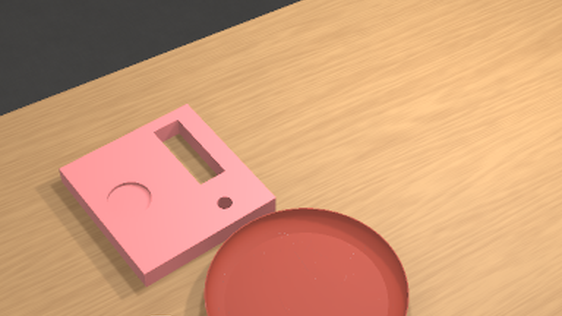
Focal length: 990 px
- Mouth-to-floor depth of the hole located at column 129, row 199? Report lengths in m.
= 0.005
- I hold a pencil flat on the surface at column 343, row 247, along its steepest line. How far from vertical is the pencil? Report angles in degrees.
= 88
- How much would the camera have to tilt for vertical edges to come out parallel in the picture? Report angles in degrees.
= 50
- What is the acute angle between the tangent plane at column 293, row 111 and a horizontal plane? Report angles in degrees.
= 0
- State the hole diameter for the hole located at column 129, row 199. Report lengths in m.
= 0.050
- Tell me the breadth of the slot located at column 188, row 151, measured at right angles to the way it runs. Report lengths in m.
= 0.035
